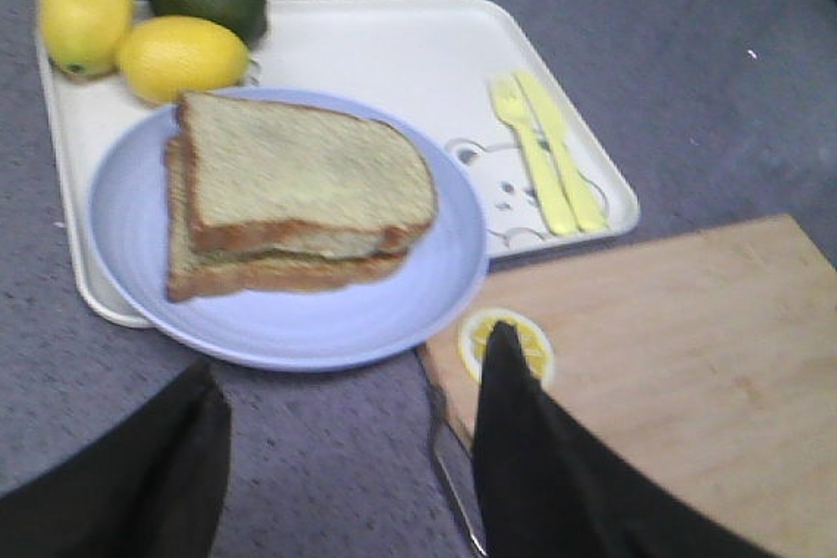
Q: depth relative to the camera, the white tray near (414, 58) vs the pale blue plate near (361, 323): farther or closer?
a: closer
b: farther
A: b
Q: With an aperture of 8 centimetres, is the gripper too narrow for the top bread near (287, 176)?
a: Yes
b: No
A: a
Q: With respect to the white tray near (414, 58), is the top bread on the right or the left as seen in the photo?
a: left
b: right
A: a
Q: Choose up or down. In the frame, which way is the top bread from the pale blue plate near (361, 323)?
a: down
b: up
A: b
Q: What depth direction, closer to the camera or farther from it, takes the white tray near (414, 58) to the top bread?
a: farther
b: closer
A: b
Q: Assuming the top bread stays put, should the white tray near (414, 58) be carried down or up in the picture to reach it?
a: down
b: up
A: a
